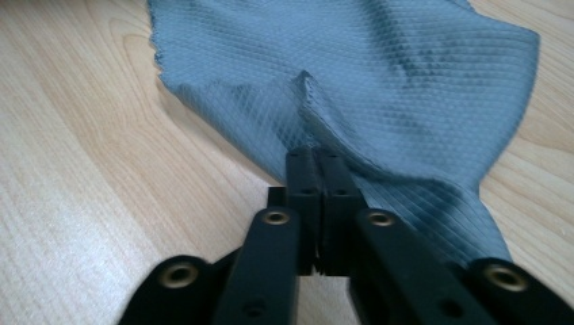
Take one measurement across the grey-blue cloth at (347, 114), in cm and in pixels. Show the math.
Physical size: about 14.3 cm
Endpoints: (168, 88), (509, 138)
Size in the image = sqrt((509 - 168)^2 + (138 - 88)^2) = 345 px
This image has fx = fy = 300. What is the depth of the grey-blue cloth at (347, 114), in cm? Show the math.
Distance = focal length * physical size / size in the image = 300 * 14.3 / 345 = 12.4 cm
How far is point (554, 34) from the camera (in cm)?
17.9
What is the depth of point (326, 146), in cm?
10.8
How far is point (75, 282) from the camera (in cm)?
9.7
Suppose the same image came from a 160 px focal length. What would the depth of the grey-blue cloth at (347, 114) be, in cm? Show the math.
Distance = focal length * physical size / size in the image = 160 * 14.3 / 345 = 6.6 cm
